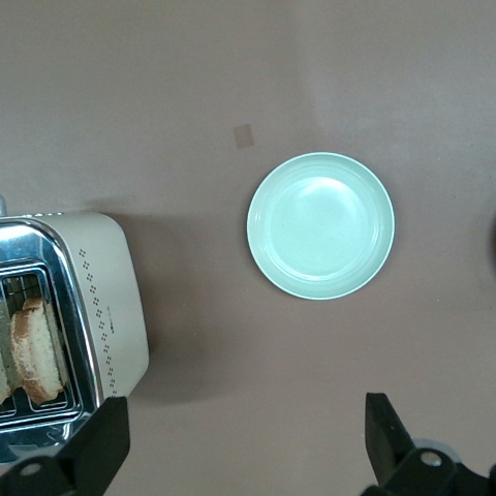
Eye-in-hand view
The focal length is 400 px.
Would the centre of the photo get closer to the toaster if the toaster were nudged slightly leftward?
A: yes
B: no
B: no
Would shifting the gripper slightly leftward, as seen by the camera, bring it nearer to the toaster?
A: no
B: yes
B: yes
